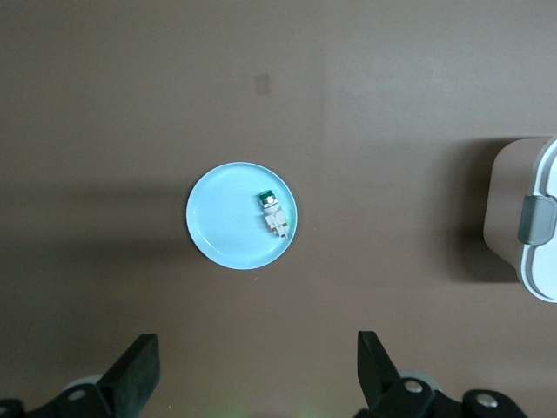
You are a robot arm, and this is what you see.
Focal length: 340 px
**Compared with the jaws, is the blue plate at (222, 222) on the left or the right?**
left

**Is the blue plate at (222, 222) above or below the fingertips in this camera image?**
Above

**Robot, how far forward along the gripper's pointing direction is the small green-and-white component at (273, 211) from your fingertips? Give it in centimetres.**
38.8

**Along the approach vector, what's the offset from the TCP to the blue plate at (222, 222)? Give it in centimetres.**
41.5

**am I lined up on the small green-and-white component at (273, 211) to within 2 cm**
No

